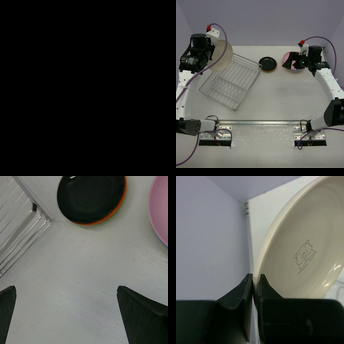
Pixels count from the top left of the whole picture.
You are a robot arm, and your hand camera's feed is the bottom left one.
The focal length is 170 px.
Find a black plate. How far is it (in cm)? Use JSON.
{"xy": [91, 190], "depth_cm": 36.9}
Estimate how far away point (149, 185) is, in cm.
33.2
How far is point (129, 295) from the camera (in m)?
0.119
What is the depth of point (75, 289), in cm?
38.2
